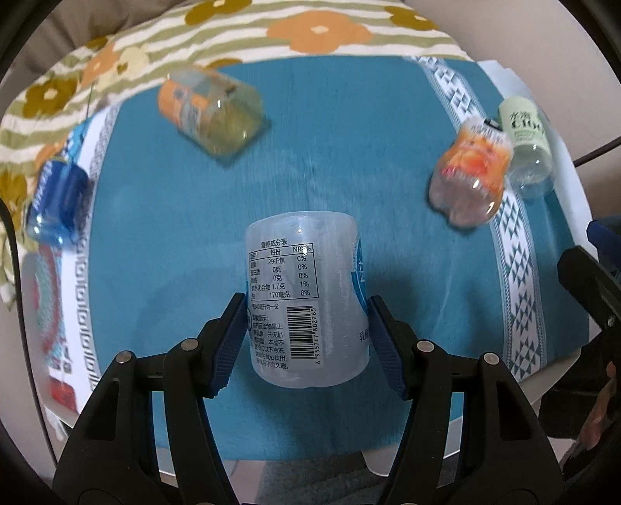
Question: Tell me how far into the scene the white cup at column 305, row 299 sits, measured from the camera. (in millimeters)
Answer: 83 mm

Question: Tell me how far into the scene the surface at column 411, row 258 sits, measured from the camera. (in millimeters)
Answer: 167 mm

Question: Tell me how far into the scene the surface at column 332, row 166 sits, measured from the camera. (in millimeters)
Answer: 182 mm

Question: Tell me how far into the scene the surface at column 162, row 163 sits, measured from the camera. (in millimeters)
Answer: 183 mm

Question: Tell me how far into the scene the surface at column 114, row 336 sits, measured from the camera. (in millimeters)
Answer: 146 mm

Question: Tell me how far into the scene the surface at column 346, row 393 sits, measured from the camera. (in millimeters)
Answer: 143 mm

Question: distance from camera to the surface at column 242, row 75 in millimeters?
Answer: 208 mm

